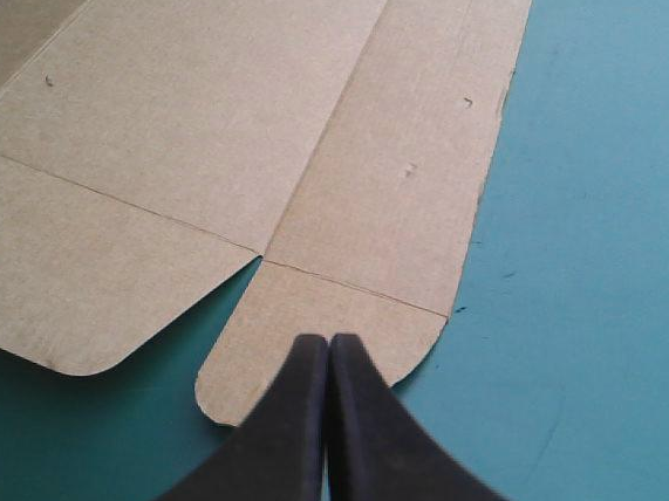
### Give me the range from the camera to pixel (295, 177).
roughly 32.7 cm

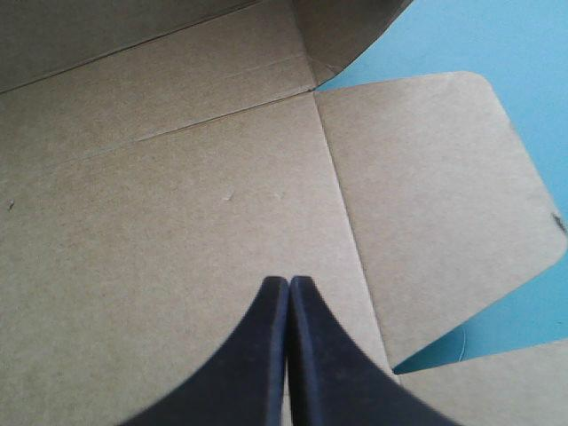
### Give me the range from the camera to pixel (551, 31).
roughly 43.7 cm

